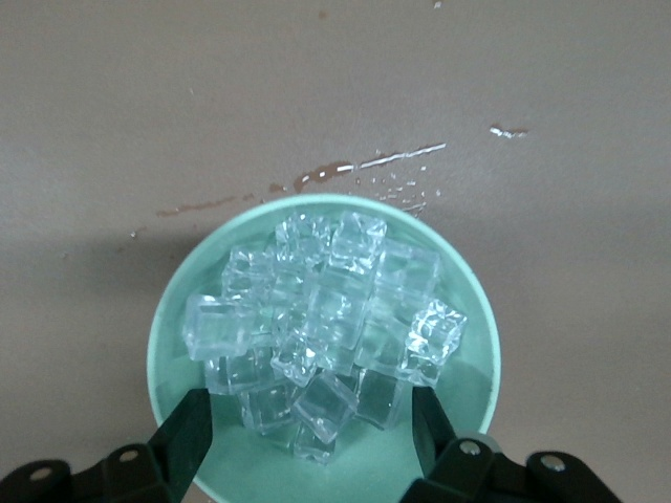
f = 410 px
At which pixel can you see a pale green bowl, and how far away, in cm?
(169, 315), 15.3 cm
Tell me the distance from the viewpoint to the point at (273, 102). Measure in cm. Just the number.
19.6
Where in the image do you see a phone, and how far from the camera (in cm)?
phone not visible
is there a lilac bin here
no
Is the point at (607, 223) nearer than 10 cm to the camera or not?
no
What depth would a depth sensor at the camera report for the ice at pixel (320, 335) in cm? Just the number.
17.7
